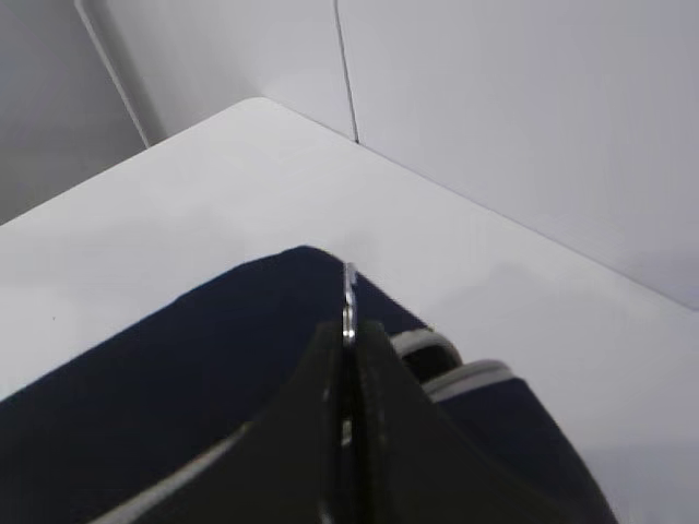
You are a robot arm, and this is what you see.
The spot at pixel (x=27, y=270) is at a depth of 55.6 centimeters.
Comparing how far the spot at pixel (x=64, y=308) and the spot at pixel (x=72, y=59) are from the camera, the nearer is the spot at pixel (x=64, y=308).
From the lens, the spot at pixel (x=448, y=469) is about 6.6 centimeters away.
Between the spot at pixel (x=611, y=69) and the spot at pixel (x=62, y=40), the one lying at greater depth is the spot at pixel (x=62, y=40).
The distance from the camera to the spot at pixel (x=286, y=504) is 5.8 centimeters.
